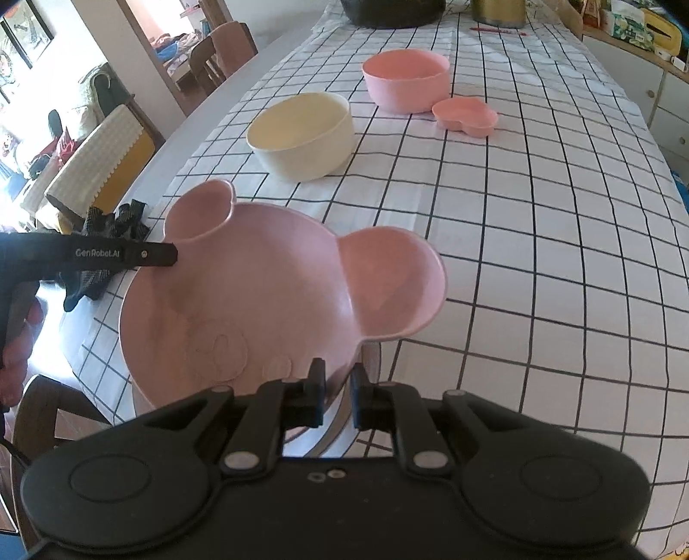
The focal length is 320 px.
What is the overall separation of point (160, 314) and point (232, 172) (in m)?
0.246

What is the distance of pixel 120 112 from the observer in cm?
135.1

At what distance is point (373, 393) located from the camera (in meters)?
0.096

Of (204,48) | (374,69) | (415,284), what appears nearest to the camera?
(415,284)

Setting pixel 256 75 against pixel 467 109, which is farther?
pixel 256 75

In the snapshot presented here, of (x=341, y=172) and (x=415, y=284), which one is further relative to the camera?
(x=341, y=172)

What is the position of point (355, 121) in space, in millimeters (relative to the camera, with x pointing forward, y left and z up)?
(361, -22, 215)

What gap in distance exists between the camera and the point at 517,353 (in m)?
0.199

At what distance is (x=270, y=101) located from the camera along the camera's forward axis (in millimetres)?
445

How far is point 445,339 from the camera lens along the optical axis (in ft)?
0.713

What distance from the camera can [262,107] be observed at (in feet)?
1.447

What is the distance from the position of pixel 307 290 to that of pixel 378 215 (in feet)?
0.434

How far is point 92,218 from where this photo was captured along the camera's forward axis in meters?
0.342

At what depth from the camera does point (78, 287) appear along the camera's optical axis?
0.319m

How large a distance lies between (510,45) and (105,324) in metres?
0.814

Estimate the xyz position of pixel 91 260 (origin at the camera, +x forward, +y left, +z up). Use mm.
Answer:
(134, 132, 18)

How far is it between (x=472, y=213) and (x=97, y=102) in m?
2.171

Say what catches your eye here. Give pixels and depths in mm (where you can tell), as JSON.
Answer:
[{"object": "pink eared plate", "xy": [241, 301], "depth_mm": 194}, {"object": "checked tablecloth", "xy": [538, 258], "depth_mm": 226}, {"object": "cream bowl", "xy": [301, 135]}]
